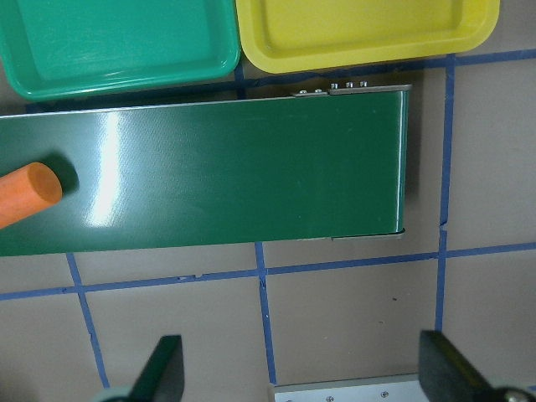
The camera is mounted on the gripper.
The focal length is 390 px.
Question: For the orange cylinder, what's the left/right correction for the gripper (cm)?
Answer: Left 24.5 cm.

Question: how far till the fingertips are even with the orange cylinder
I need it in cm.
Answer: About 22.3 cm.

